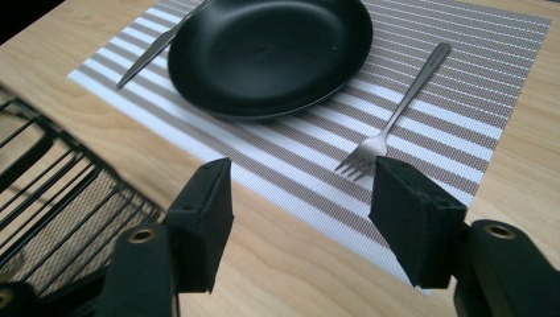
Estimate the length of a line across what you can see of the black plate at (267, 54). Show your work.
Real size ≈ 19.7 cm
Opposite edges: (169, 60), (363, 60)
Apparent size = 363 - 169 = 194 px
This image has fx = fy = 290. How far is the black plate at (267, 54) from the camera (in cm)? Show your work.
Distance = focal length · real size / apparent size = 290 · 19.7 / 194 = 29.4 cm
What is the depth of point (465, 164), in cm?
22.3
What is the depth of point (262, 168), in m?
0.250
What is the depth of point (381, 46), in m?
0.297
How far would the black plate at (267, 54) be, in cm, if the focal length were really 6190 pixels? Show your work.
Distance = focal length · real size / apparent size = 6190 · 19.7 / 194 = 628.6 cm
